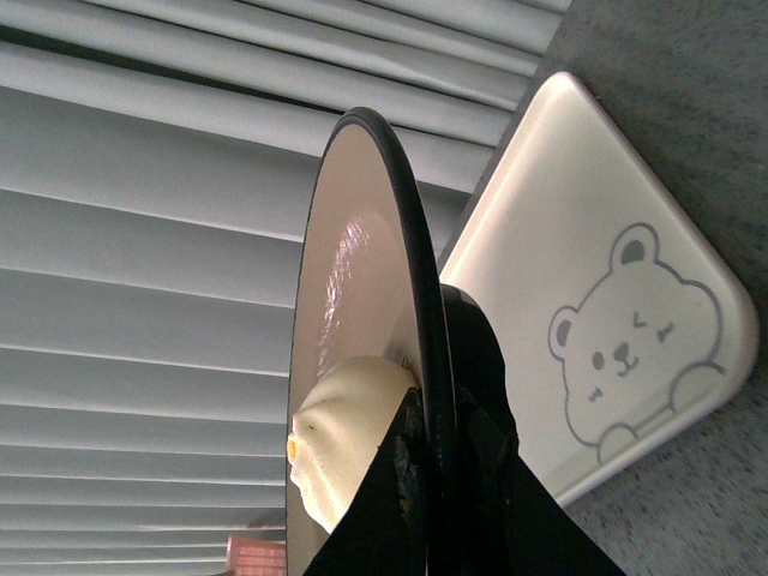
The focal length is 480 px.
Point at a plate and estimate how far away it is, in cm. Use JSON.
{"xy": [361, 264], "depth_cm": 20.3}
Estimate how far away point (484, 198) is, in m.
0.433
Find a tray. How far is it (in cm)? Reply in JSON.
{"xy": [601, 311], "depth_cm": 26.2}
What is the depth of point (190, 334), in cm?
65.0
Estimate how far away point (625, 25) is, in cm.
29.1
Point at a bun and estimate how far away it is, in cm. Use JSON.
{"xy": [348, 439], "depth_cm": 13.3}
